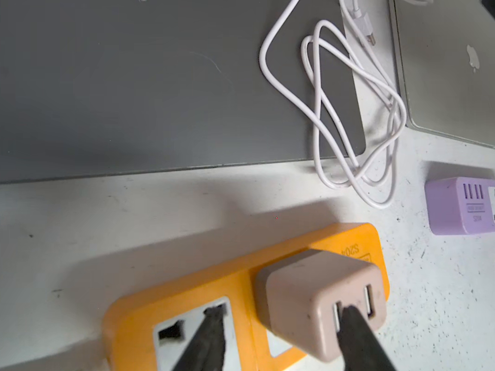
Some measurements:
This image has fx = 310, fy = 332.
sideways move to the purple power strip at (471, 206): 17.5 centimeters right
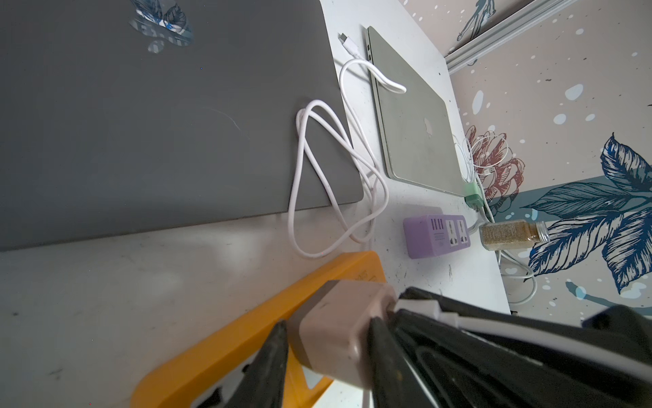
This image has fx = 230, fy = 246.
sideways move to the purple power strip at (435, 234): 13.6 centimeters right
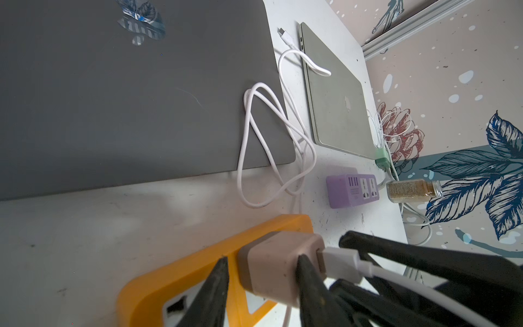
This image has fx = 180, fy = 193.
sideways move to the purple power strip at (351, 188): 14.0 centimeters right
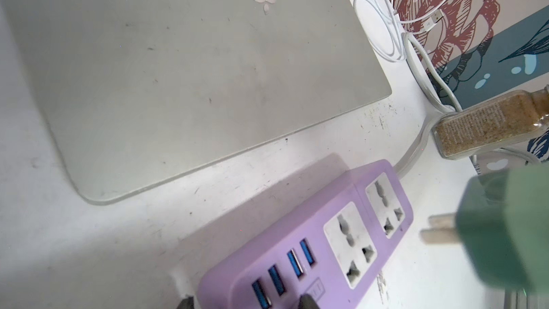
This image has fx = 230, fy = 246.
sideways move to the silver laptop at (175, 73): 3.4 centimeters left
